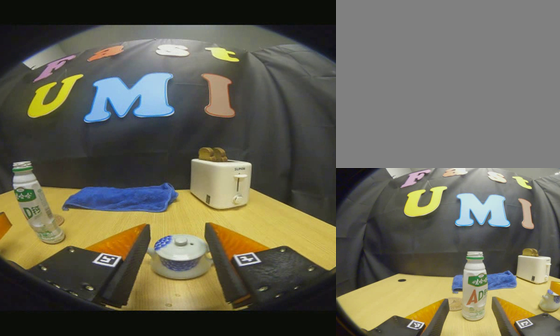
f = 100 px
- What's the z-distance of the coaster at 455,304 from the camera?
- About 28.0 cm from the camera.
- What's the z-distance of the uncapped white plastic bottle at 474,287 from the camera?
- About 17.6 cm from the camera.
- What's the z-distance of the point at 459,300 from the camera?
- About 30.0 cm from the camera.
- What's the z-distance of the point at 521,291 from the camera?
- About 30.2 cm from the camera.
